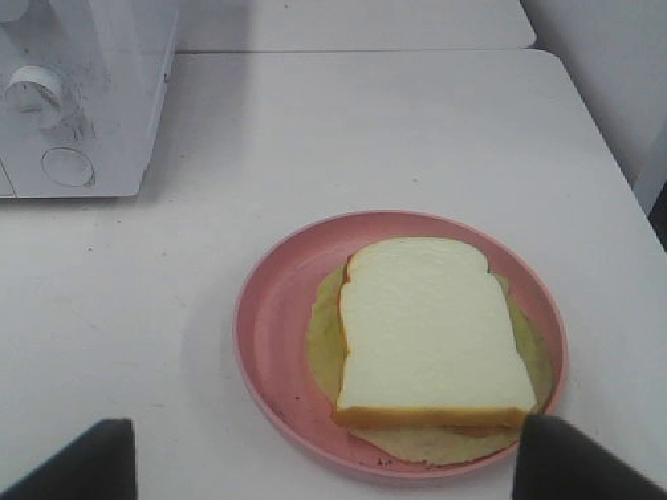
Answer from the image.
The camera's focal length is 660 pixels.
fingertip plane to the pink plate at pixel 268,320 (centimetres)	30.9
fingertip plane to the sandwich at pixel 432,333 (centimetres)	24.9
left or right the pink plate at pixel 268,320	left
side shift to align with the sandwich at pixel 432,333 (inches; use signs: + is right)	2.7
